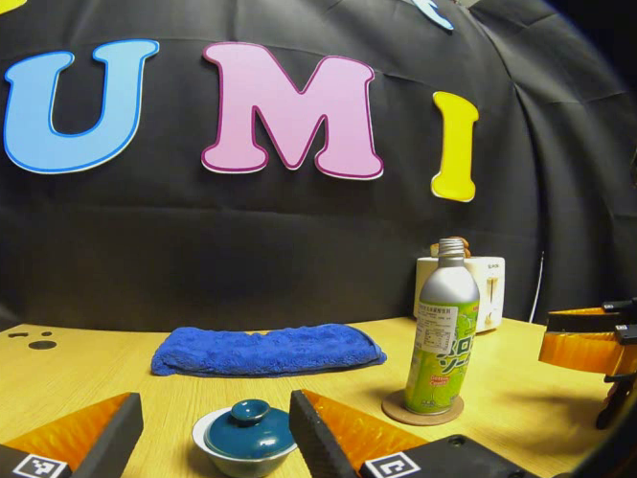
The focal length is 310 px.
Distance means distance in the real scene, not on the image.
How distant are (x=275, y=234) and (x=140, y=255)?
252 mm

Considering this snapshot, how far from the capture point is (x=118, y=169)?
0.445 metres

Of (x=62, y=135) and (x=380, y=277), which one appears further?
(x=380, y=277)

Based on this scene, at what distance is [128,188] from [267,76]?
37.1 centimetres

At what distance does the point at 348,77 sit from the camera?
593 mm

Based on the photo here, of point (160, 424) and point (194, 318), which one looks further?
point (194, 318)

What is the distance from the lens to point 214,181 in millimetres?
510

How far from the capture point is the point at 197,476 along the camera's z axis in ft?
0.473

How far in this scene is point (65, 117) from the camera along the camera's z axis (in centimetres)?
39.1

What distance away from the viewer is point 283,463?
6.29 inches

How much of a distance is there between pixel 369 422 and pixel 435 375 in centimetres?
17.5

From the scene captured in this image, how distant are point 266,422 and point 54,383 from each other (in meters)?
0.295

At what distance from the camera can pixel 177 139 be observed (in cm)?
48.1

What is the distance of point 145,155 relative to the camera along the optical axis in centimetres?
46.2

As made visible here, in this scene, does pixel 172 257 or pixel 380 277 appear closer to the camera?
pixel 172 257

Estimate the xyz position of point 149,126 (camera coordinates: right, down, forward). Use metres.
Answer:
(-0.285, -0.242, 0.461)

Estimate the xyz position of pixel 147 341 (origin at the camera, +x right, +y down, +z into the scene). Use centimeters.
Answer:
(-29.4, 21.0, 45.2)
